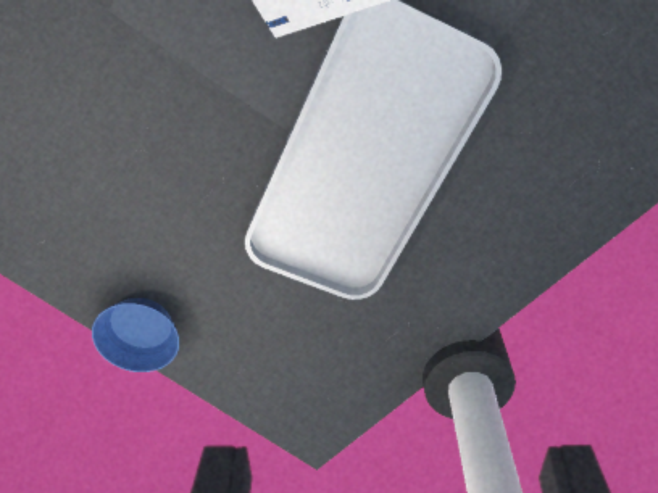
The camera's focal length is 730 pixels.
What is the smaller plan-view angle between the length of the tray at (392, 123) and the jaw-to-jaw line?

65°.

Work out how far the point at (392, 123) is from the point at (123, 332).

0.323 metres.

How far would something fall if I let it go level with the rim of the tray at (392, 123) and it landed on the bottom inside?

0.012 metres.

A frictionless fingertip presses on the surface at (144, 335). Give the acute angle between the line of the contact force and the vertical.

0°.

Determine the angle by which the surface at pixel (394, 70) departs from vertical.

90°.

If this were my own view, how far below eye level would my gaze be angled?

60°.

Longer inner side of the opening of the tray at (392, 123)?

0.239 metres.

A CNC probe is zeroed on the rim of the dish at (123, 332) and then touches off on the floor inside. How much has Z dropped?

0.023 metres.

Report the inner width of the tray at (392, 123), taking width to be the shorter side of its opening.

0.120 metres.

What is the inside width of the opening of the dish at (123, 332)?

0.077 metres.

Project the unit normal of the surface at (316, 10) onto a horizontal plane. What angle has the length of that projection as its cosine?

44°.

